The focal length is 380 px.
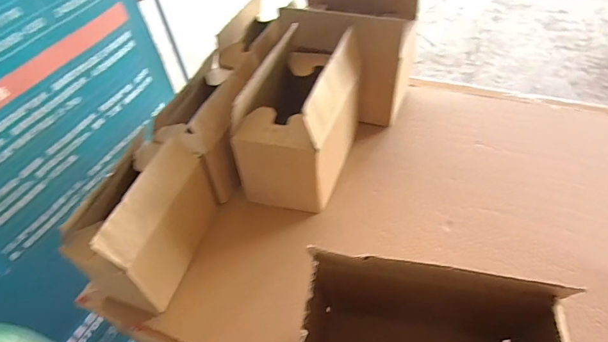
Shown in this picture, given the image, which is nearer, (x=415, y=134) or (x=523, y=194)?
(x=523, y=194)

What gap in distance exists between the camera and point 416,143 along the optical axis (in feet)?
2.38

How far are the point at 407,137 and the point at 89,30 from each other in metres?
0.68

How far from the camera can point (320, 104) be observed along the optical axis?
0.53 metres

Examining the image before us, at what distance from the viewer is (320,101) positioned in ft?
1.73

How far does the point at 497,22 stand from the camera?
2431 millimetres

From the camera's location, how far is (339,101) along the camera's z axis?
1.883 ft

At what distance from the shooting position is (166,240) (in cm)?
51.8

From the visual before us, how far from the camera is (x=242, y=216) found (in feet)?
2.16

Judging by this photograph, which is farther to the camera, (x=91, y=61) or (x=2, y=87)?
(x=91, y=61)

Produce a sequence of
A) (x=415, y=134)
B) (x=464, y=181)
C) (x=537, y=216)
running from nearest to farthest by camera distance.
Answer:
(x=537, y=216) < (x=464, y=181) < (x=415, y=134)

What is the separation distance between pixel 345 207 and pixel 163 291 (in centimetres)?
31.2

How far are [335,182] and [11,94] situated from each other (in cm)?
60.7

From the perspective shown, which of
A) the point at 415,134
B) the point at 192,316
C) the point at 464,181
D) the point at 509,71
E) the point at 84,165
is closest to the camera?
the point at 192,316

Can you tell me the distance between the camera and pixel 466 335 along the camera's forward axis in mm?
482

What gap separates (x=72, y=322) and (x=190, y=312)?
61.9cm

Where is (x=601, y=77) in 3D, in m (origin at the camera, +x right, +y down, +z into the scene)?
(1.618, -0.510, 2.061)

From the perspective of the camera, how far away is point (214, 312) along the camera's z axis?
55.0 centimetres

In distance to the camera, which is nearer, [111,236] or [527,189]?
[111,236]

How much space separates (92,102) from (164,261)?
1.614 ft

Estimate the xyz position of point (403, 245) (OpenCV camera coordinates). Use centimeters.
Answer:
(15.8, 11.8, 59.0)

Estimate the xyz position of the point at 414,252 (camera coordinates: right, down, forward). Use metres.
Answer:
(0.172, 0.127, 0.580)

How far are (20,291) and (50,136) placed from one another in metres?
0.34
